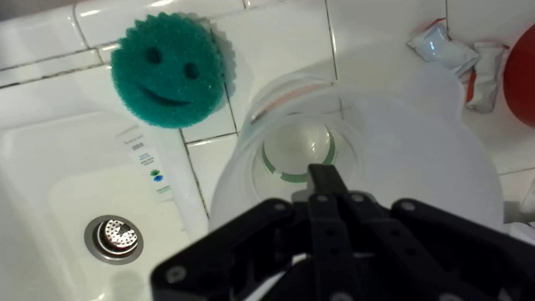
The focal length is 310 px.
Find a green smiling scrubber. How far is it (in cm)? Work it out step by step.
Position in the image: (166, 59)
Edges: (111, 73), (222, 67)
Size in the image = √((222 − 111)² + (73 − 67)²) = 111 px
Real size ≈ 9.3 cm
Distance from the camera = focal length × real size ÷ size in the image = 310 × 9.3 ÷ 111 = 26.0 cm
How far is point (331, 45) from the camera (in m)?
0.297
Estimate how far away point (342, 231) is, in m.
0.098
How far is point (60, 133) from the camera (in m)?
0.512
